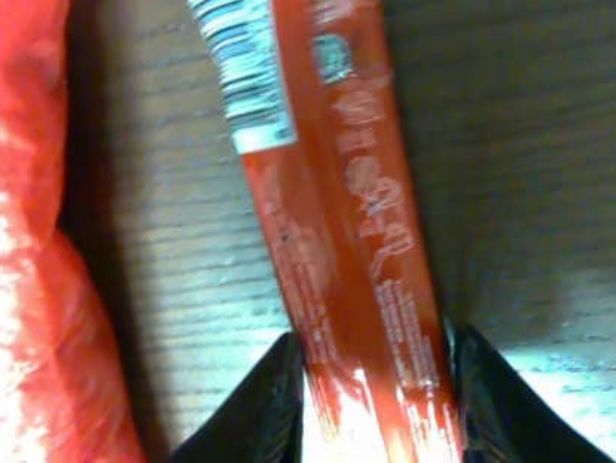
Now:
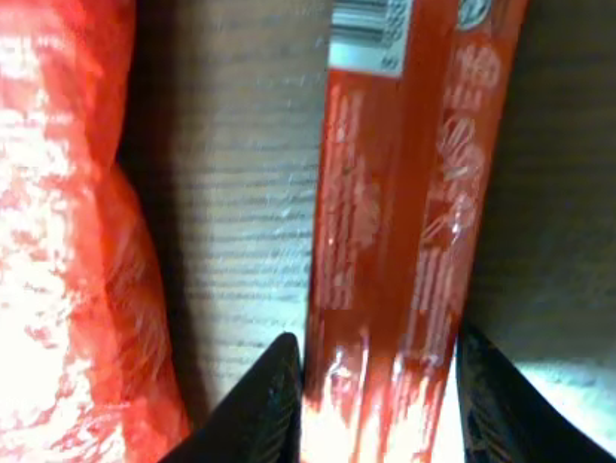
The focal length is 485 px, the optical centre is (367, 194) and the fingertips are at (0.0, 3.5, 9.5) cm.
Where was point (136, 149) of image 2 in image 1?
[78, 216]
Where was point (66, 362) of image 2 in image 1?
[17, 433]
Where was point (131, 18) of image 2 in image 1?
[63, 95]
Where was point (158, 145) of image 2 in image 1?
[100, 209]
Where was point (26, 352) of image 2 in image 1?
out of view
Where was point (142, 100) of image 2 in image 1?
[81, 169]
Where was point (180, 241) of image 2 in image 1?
[131, 299]
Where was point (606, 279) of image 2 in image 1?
[530, 293]
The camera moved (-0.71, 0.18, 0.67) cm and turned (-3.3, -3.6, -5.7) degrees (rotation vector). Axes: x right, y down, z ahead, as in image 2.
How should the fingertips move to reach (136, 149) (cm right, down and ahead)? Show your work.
In image 1: (78, 216)
Lens distortion: small
With the camera's turn undone = (78, 216) rotated by (3.3, 3.6, 5.7) degrees = (118, 161)
Disparity in x = 118 - 136 = -18 px
Pixels from centre = 118 - 367 = -249 px
Depth = (focal length · move right - pixels from centre · move ahead) / disparity = (485 · (-0.71) - (-249) · 0.67) / (-18) = (-344.35 - (-166.83)) / (-18) = -177.52 / (-18) = 9.9 cm
Right of the camera = (x - centre x) · depth / focal length = (136 - 367) · 9.9 / 485 = -4.7 cm
Down from the camera = (y - centre y) · depth / focal length = (149 - 194) · 9.9 / 485 = -0.9 cm
From the fingertips = (right, down, depth) - fingertips = (-4.7, -0.9, 9.9) - (0.0, 3.5, 9.5) = (-4.7, -4.4, 0.4) cm
Would the fingertips close on that exact spot? no
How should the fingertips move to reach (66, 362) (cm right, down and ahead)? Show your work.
In image 1: (17, 433)
Lens distortion: small
With the camera's turn undone = (17, 433) rotated by (3.3, 3.6, 5.7) degrees = (50, 358)
Disparity in x = 50 - 66 = -16 px
Pixels from centre = 50 - 367 = -317 px
Depth = (focal length · move right - pixels from centre · move ahead) / disparity = (485 · (-0.71) - (-317) · 0.67) / (-16) = (-344.35 - (-212.39)) / (-16) = -131.96 / (-16) = 8.2 cm
Right of the camera = (x - centre x) · depth / focal length = (66 - 367) · 8.2 / 485 = -5.1 cm
Down from the camera = (y - centre y) · depth / focal length = (362 - 194) · 8.2 / 485 = 2.8 cm
From the fingertips = (right, down, depth) - fingertips = (-5.1, 2.8, 8.2) - (0.0, 3.5, 9.5) = (-5.1, -0.7, -1.3) cm
Would the fingertips close on that exact spot? no
